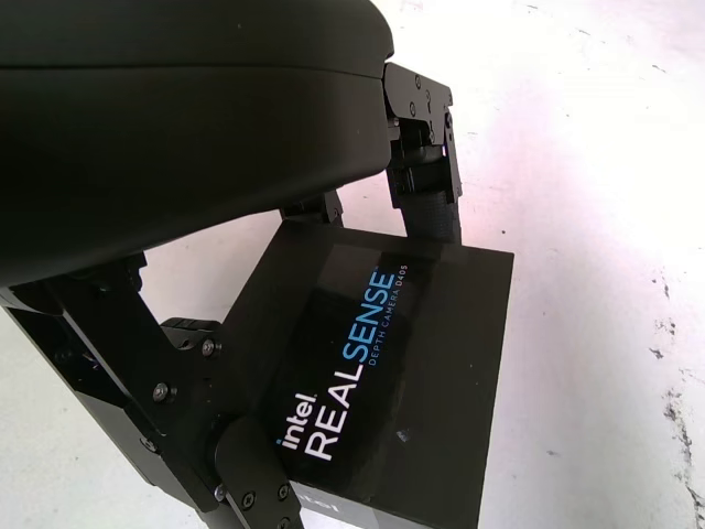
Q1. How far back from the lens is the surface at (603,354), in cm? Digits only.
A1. 24.5

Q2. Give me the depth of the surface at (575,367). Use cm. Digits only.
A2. 24.1

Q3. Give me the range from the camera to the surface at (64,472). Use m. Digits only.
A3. 0.202

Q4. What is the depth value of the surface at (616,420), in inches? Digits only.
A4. 9.1

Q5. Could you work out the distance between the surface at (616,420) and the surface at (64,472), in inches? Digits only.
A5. 11.0

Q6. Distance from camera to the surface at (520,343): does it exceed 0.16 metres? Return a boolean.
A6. true

